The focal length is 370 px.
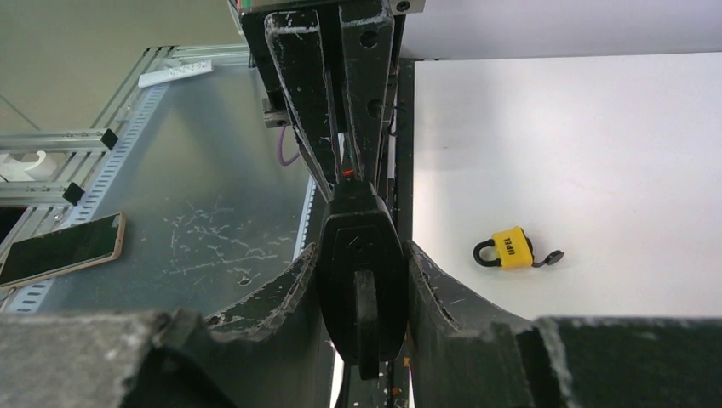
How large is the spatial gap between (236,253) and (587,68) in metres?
0.667

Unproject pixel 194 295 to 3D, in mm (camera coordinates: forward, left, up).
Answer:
(466, 217, -116)

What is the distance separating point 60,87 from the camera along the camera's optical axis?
4.149 ft

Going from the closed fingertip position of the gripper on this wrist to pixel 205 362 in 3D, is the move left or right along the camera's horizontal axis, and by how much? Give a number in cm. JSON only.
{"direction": "left", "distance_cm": 1.9}

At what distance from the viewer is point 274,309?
0.081 meters

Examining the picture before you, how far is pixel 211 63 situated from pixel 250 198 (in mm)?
389

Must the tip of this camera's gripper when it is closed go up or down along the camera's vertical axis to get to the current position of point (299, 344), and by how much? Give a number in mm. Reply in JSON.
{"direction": "down", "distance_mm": 17}

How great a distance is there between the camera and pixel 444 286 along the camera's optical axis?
9.5 cm

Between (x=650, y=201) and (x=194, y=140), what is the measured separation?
2.308 feet

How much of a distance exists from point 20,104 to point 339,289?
63.96 inches

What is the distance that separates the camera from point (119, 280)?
19.30 inches

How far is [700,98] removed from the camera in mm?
580

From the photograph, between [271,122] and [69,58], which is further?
[69,58]

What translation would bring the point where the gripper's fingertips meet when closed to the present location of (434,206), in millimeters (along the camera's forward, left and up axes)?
(362, -99, 16)

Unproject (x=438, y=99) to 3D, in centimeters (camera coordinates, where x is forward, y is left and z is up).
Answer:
(63.7, -12.9, 18.2)

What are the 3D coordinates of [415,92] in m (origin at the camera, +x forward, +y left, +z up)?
(0.655, -0.093, 0.201)

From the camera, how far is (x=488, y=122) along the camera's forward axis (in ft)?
1.949

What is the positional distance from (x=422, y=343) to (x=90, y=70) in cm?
158.0

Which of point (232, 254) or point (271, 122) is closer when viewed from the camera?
point (271, 122)

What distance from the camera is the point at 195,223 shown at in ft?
1.747

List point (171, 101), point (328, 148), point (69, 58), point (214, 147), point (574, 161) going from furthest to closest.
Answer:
point (69, 58), point (171, 101), point (214, 147), point (574, 161), point (328, 148)

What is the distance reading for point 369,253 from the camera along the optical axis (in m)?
0.118

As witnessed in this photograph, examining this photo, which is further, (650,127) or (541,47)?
(541,47)

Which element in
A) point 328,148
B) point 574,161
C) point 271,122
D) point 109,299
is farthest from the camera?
point 574,161

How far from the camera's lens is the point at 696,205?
1.546ft

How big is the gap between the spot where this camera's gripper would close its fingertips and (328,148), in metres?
0.055

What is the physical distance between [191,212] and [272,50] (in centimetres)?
46.6
